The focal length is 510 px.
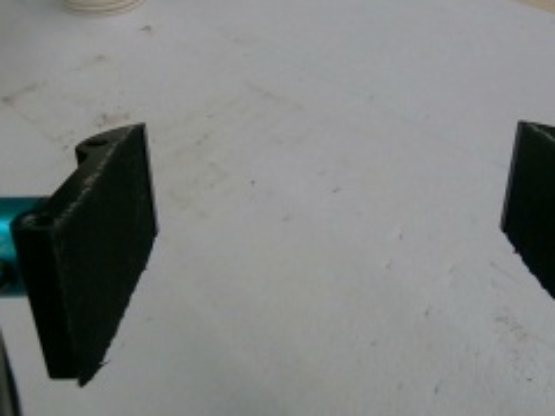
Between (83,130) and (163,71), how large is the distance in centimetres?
7.4

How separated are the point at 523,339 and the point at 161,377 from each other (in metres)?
0.15

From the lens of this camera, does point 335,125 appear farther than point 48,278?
Yes

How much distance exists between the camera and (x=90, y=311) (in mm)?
83

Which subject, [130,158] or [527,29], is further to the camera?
[527,29]

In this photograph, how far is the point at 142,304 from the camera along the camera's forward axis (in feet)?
0.73

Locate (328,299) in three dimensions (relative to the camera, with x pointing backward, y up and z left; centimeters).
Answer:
(-22.3, -3.9, -2.2)

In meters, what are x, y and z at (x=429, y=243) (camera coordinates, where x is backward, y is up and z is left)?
(-0.243, -0.017, -0.072)

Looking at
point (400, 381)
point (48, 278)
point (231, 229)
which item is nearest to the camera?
point (48, 278)

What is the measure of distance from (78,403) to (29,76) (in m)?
0.24

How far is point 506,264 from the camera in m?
0.23

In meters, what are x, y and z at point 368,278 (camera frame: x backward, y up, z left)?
(-0.231, -0.031, -0.041)

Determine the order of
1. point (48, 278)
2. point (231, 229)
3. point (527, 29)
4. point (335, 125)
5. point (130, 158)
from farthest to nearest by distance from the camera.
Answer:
1. point (527, 29)
2. point (335, 125)
3. point (231, 229)
4. point (130, 158)
5. point (48, 278)

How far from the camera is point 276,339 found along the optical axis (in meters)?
0.21

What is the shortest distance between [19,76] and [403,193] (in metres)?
0.27

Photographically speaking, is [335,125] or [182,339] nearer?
[182,339]

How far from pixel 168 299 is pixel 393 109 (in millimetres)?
181

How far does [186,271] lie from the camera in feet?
0.77

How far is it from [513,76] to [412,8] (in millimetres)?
114

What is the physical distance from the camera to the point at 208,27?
1.283 feet

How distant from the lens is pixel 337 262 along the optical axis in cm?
23.7

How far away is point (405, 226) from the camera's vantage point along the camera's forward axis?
0.823 feet

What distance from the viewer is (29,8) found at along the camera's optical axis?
419mm
